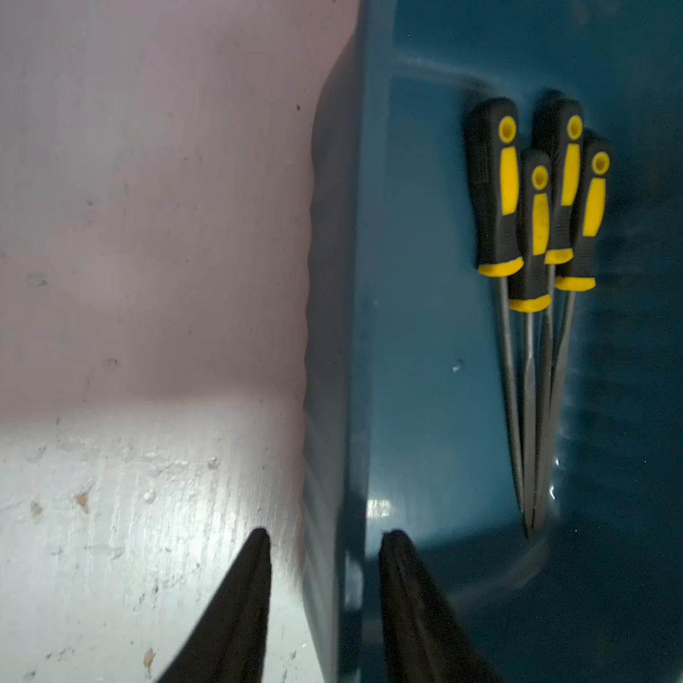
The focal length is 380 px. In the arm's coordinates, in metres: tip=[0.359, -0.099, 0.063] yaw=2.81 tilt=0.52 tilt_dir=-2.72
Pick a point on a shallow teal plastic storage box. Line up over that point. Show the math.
Shallow teal plastic storage box: at (587, 603)
Spot straight below the gripper: (324, 552)
Gap right in the image ≈ 0.136 m
Gap up in the image ≈ -0.072 m
Image right, in the arm's axes = (cos(yaw), sin(yaw)) = (cos(2.81), sin(2.81)) = (-0.946, 0.326)
Image up, in the arm's axes = (-sin(yaw), cos(yaw)) = (-0.326, -0.946)
Move = gap right · image right + gap up · image up = 0.136 · (-0.946, 0.326) + (-0.072) · (-0.326, -0.946) = (-0.105, 0.112) m
Target = tip + move = (0.359, -0.099) + (-0.105, 0.112) = (0.254, 0.013) m
Length of the move = √((-0.105)² + 0.112²) = 0.154 m
Lined up already (within 0.02 m)? 0.154 ≥ 0.02, so no
